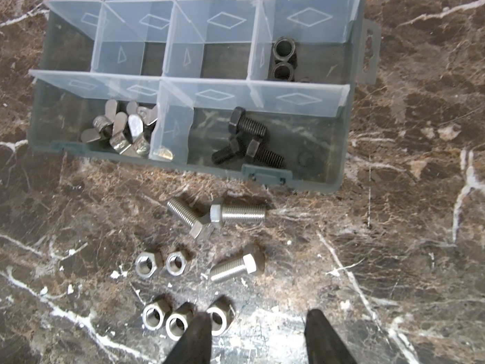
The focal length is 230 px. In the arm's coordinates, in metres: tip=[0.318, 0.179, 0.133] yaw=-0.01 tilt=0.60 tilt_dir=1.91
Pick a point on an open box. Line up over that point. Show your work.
Open box: at (200, 168)
Where the gripper would land: (289, 263)
Offset right in the image ≈ -0.065 m
Offset up in the image ≈ 0.075 m
Image right, in the arm's axes = (cos(yaw), sin(yaw)) = (cos(-0.01), sin(-0.01)) = (1.000, -0.010)
Image up, in the arm's axes = (-sin(yaw), cos(yaw)) = (0.010, 1.000)
Move = offset right × image right + offset up × image up = -0.065 × (1.000, -0.010) + 0.075 × (0.010, 1.000) = (-0.064, 0.076) m
Target = tip + move = (0.318, 0.179) + (-0.064, 0.076) = (0.254, 0.255) m
Distance to move = √((-0.064)² + 0.076²) = 0.099 m
Lined up before moving (within 0.02 m)? 0.099 ≥ 0.02, so no
